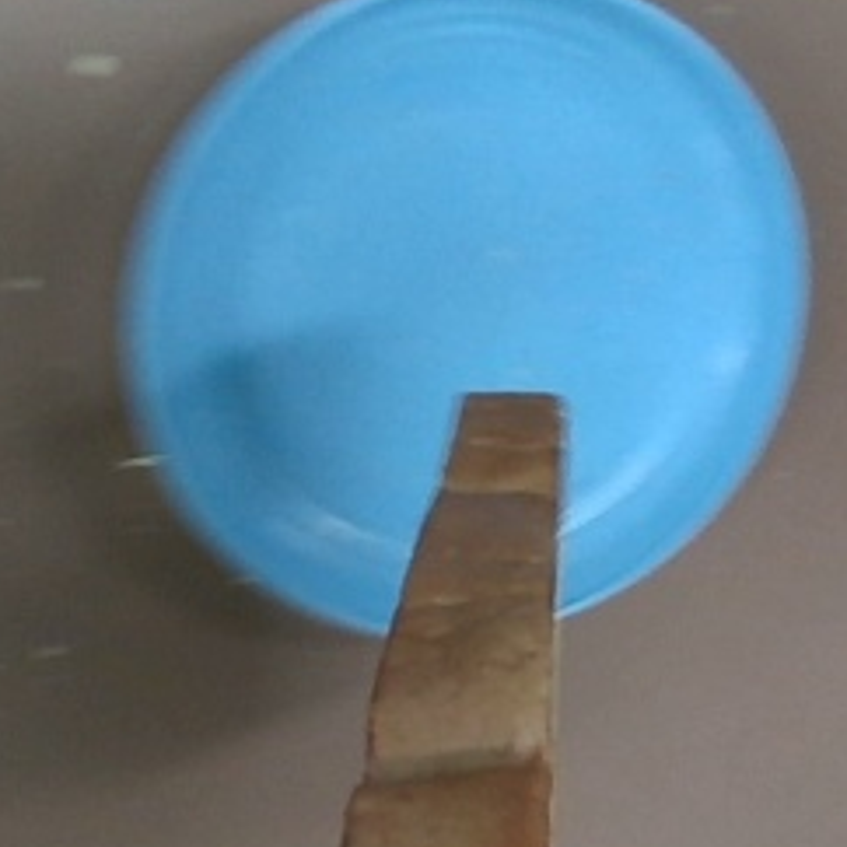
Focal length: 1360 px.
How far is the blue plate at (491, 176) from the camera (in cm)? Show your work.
Real span ≈ 20.6 cm
Edge pixels: (123, 332), (805, 257)
Apparent span = sqrt((805 - 123)^2 + (332 - 257)^2) = 686 px
Distance = focal length * real span / apparent span = 1360 * 20.6 / 686 = 40.8 cm
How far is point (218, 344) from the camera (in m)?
0.38
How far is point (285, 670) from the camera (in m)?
0.44
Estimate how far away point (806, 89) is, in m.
0.42
